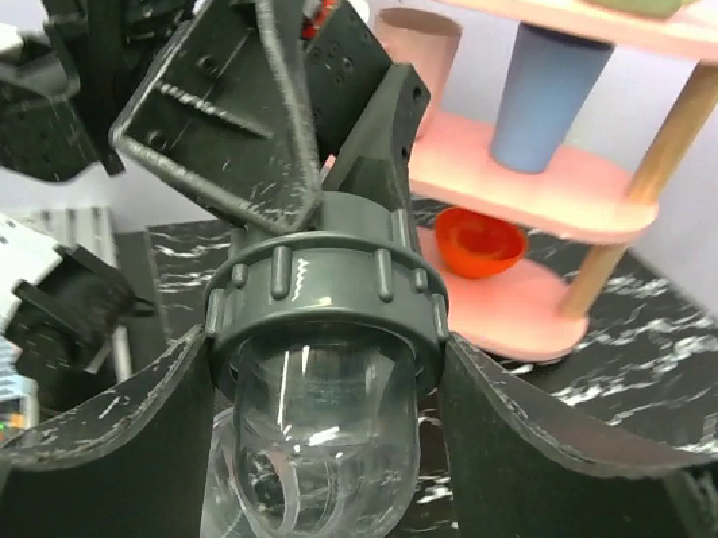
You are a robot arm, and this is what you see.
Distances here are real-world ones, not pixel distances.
A straight line from the spot at 701,344 to the spot at 118,10 would be 743 mm long.
The distance from the camera to the spot at 701,344 exceeds that to the spot at 522,456 by 603 mm.
The spot at 118,10 appears at a camera distance of 225 mm.
When the spot at 10,155 and the spot at 267,374 are compared by distance to the camera, the closer is the spot at 267,374.
The straight-line distance between the spot at 10,155 and the spot at 522,456 is 299 mm.
